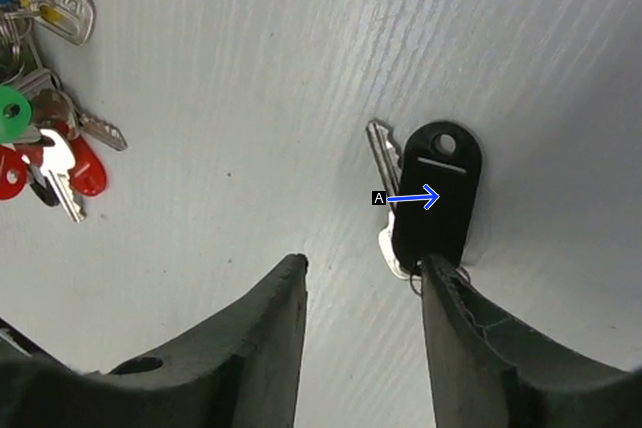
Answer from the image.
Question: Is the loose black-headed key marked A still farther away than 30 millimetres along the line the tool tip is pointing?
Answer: No

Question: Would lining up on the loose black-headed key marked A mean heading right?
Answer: Yes

